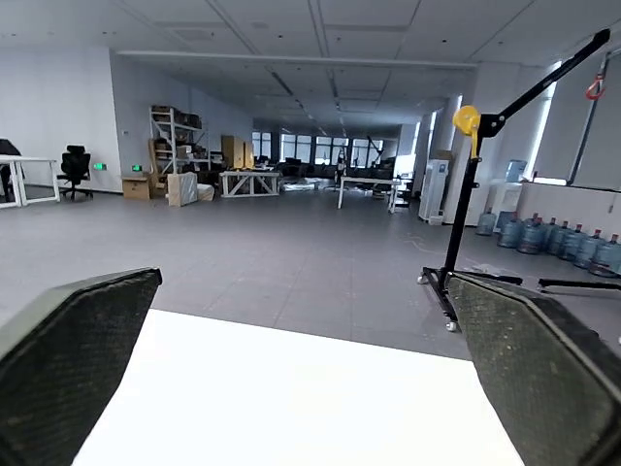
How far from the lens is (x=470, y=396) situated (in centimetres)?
37.5

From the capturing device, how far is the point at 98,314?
6.9cm

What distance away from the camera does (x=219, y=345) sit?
1.428 ft

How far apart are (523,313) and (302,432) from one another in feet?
1.010

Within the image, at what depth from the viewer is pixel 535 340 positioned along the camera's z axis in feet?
0.204

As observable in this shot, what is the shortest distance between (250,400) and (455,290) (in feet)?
1.050

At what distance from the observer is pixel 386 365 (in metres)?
0.418

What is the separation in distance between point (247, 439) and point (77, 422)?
0.282 metres

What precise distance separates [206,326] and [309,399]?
214 millimetres

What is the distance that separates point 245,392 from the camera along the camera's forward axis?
35.7cm

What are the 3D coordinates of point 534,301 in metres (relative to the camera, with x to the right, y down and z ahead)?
(0.049, 0.010, 0.064)

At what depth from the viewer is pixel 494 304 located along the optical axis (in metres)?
0.074

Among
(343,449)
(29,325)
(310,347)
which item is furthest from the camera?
(310,347)

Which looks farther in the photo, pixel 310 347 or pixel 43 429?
pixel 310 347

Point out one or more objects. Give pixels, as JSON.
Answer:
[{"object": "office chair", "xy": [74, 167]}]

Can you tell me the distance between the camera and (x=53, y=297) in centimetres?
6.2

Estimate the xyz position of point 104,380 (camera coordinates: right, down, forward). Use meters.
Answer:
(-0.053, 0.032, 0.076)

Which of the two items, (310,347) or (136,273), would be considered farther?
(310,347)
